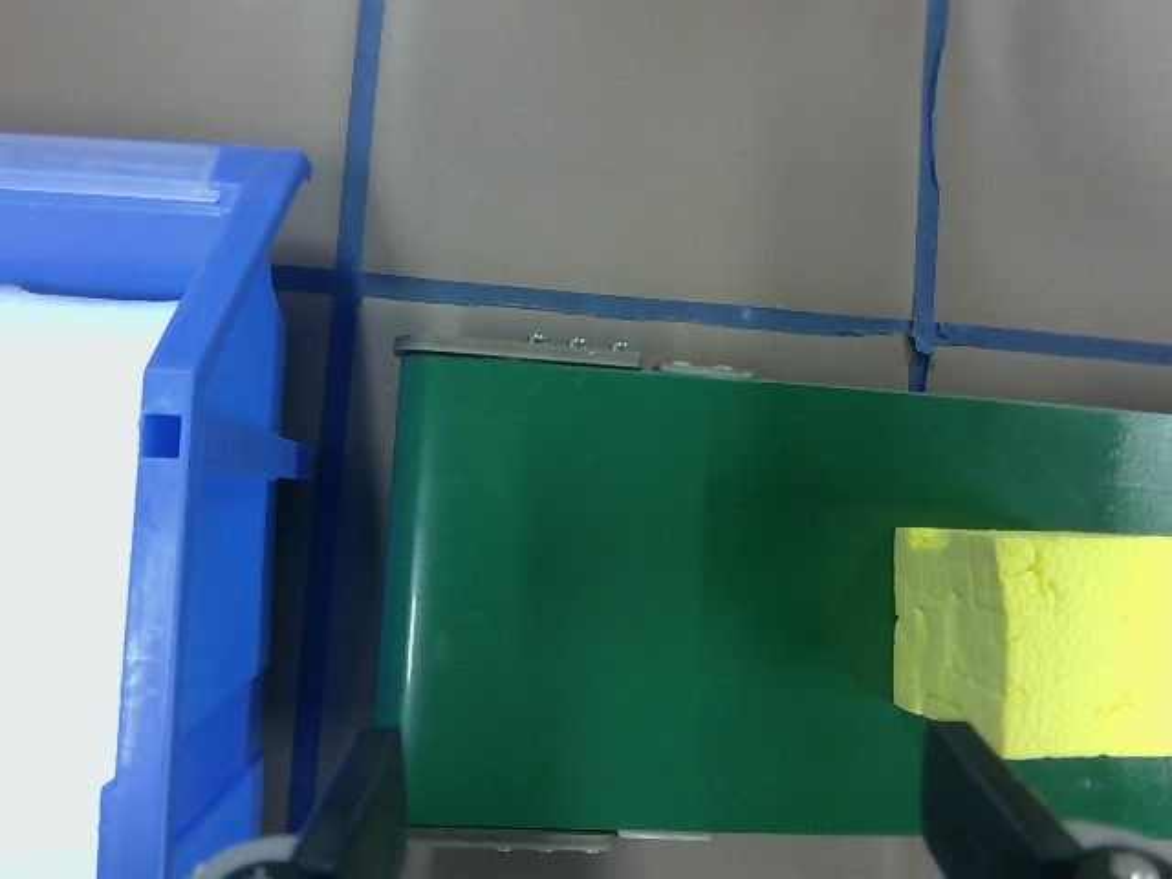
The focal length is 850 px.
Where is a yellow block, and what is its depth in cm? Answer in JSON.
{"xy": [1031, 632], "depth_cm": 24.0}
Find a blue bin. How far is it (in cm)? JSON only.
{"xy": [103, 218], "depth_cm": 27.2}
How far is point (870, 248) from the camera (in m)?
0.362
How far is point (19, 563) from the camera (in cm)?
29.0
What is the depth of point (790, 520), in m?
0.281
